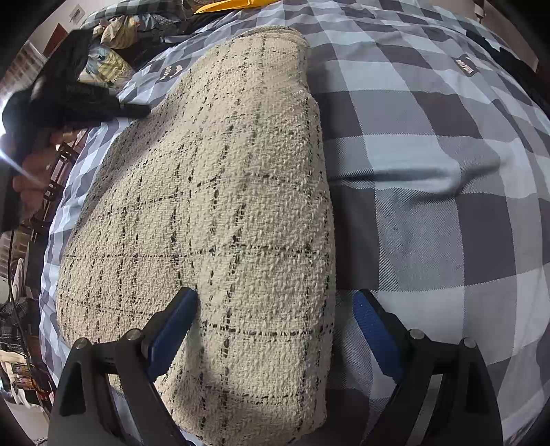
**Question:** What's the distance from my viewpoint to pixel (373, 208), in cm? Number only.
**Answer:** 14.5

**Question:** What's the distance from my viewpoint to pixel (338, 234), in cm? Number only.
**Answer:** 14.7

**Question:** What's the distance from my viewpoint to pixel (413, 309), in cm? Number only.
**Answer:** 11.8

**Question:** What's the distance from my viewpoint to pixel (113, 156), in cm? Number only.
**Answer:** 18.7

**Question:** What's the distance from my viewpoint to pixel (243, 321), in cm? Number only.
**Answer:** 9.3

**Question:** What's the distance from my viewpoint to pixel (346, 204), in cm? Number only.
**Answer:** 15.1

**Question:** How far from pixel (413, 309) is pixel (179, 225), in cm? Number only.
**Answer:** 16.9

